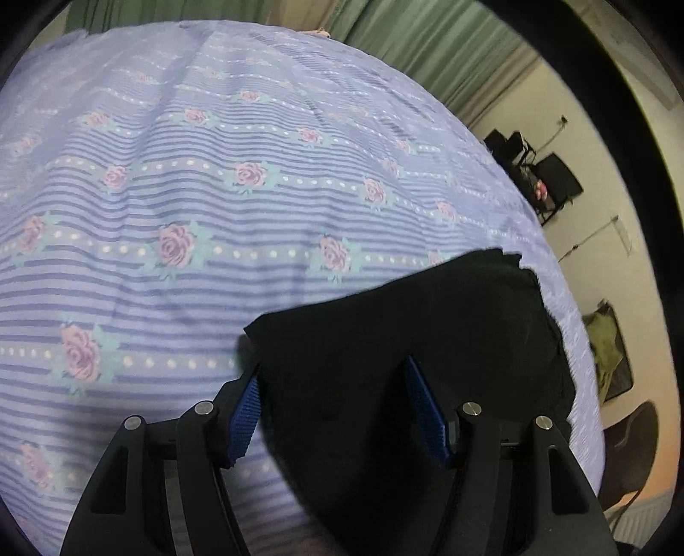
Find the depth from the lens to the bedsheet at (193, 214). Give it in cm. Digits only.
11.1
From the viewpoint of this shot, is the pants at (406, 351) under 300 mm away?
Yes.
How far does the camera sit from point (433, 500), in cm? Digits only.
9.2
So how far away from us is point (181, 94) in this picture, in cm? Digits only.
14.3
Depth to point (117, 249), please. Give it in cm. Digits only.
8.6
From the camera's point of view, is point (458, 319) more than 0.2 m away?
No.
